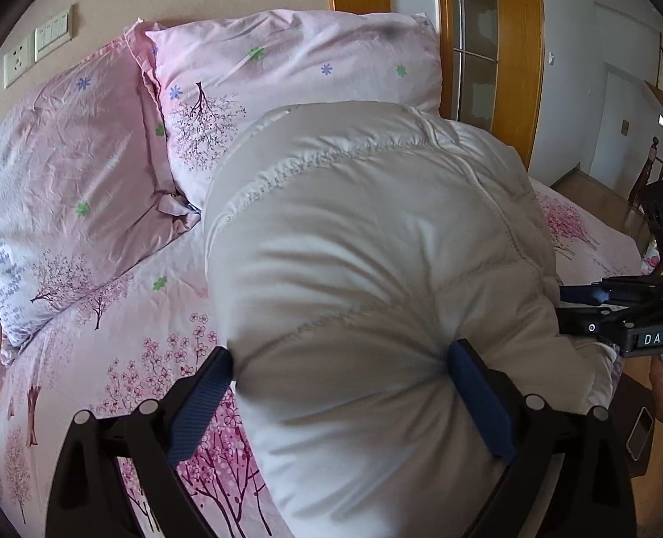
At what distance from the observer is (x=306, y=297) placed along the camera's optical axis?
0.102 meters

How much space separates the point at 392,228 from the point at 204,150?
346 millimetres

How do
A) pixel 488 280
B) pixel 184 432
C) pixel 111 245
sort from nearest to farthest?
pixel 184 432 < pixel 488 280 < pixel 111 245

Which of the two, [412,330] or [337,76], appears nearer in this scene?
[412,330]

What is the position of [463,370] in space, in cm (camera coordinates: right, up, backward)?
(4.9, -3.7, -8.8)

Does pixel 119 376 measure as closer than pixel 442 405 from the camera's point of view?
No

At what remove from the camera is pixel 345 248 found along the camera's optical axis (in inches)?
4.27

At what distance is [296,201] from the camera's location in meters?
0.119

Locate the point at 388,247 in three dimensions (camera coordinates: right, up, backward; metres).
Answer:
(0.024, 0.009, -0.112)

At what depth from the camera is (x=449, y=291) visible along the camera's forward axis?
11.1 cm

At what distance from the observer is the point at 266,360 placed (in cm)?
9.7

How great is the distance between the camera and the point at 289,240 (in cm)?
11.2

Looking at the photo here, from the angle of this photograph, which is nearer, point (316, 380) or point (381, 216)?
point (316, 380)

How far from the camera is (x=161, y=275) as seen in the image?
316 mm

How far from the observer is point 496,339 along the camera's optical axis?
104 mm

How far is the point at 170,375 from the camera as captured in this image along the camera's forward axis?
209 millimetres

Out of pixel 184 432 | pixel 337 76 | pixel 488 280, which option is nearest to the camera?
pixel 184 432

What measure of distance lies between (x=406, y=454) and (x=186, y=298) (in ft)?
0.924

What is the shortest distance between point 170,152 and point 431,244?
1.333 ft

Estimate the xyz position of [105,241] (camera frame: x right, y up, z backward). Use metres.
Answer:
(-0.320, 0.041, -0.288)

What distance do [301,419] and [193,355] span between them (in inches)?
7.27

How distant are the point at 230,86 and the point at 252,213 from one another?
0.317 meters

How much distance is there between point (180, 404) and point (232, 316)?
51 mm
